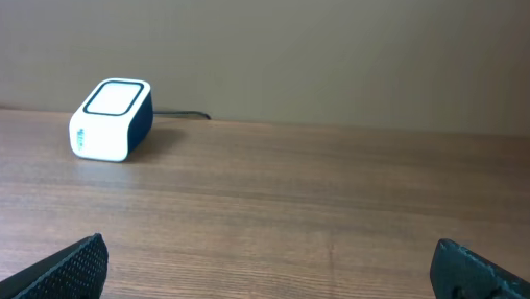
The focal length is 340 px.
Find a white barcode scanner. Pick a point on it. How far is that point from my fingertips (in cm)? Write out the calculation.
Where the fingertips would meet: at (268, 255), depth ≈ 9.5 cm
White barcode scanner: at (113, 117), depth ≈ 47.9 cm
Forward = object depth - fingertip depth = 47.9 - 9.5 = 38.4 cm
Right of the fingertips ≈ -22.1 cm
Down from the fingertips ≈ -5.3 cm
Total distance = √(forward² + right² + down²) = √(38.4² + (-22.1)² + (-5.3)²) = 44.6 cm
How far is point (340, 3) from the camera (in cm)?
54.0
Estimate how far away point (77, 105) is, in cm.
64.0
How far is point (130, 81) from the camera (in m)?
0.542
